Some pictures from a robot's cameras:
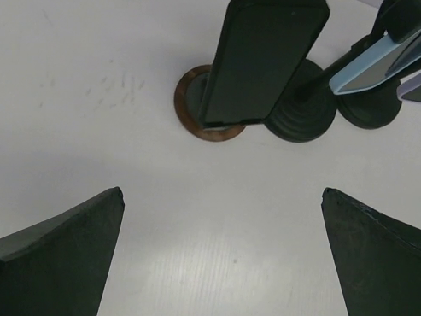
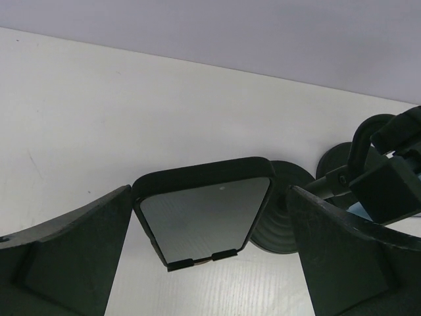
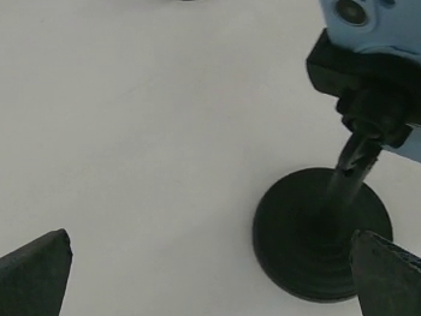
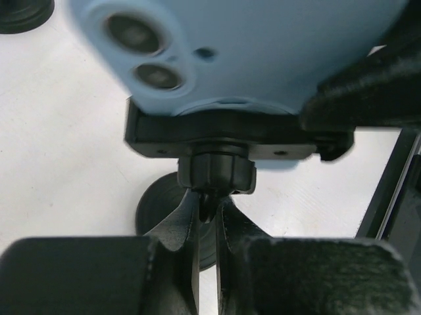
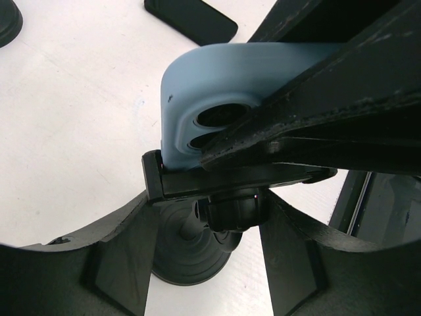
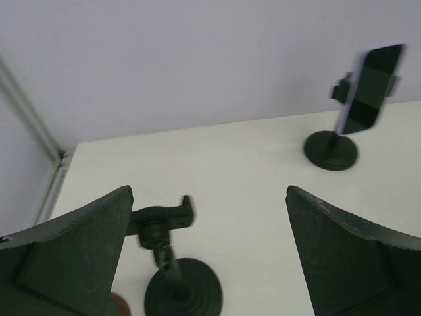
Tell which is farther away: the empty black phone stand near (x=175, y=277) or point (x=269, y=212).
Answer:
Point (x=269, y=212).
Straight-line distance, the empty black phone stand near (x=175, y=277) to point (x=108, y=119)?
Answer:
Roughly 435mm.
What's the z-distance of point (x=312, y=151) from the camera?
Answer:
Roughly 544mm.
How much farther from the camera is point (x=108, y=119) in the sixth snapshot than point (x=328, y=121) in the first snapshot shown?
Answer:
182mm.
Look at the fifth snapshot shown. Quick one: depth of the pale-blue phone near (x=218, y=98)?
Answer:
Roughly 67mm.
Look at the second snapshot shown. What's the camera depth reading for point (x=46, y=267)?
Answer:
Roughly 73mm.
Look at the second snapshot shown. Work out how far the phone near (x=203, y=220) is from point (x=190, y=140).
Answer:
Roughly 185mm.
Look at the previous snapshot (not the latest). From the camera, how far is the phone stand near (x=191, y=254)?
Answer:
Roughly 289mm.
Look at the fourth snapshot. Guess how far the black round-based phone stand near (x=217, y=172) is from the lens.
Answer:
Roughly 101mm.
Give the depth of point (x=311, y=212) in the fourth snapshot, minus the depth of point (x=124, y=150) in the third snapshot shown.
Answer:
-112mm.
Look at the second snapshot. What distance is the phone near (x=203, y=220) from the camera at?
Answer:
Roughly 163mm.
